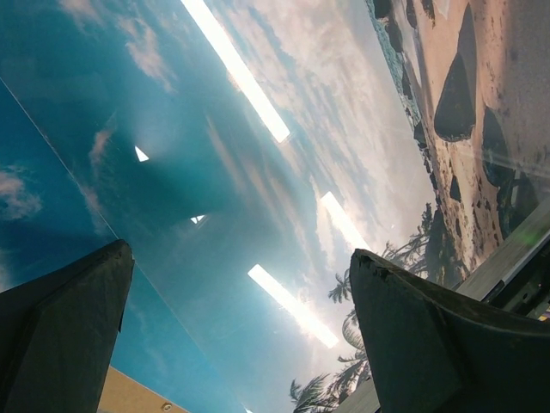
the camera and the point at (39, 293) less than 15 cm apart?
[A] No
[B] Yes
B
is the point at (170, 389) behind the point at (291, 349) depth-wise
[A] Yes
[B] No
B
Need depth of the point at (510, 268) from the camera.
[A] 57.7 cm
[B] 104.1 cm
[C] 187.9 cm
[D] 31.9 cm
D
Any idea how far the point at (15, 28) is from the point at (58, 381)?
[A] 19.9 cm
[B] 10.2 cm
B
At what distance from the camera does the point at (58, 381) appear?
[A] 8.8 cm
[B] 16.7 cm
A
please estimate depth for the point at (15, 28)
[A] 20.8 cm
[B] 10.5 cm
B
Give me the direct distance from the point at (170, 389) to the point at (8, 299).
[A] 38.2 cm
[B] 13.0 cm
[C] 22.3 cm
B
